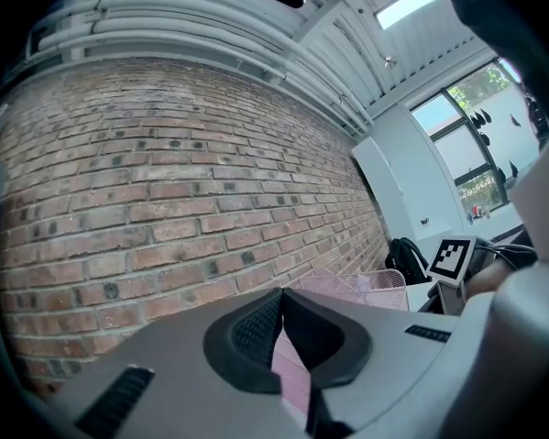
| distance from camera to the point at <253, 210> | 464mm |
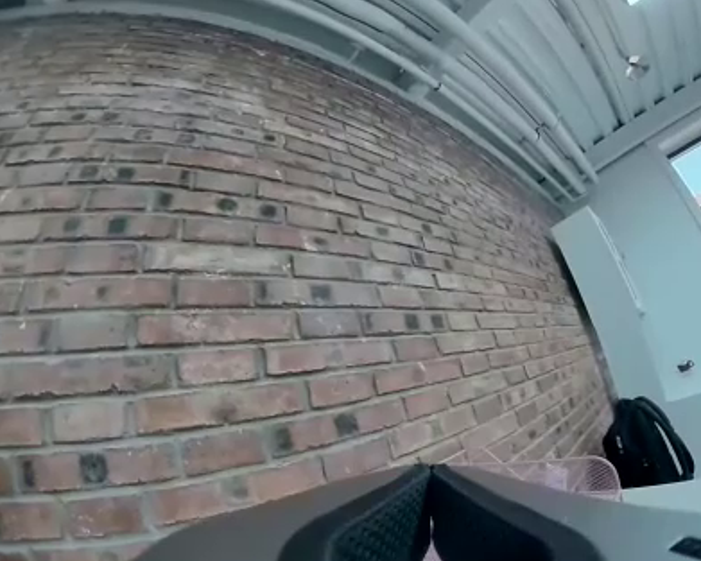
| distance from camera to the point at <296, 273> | 514mm |
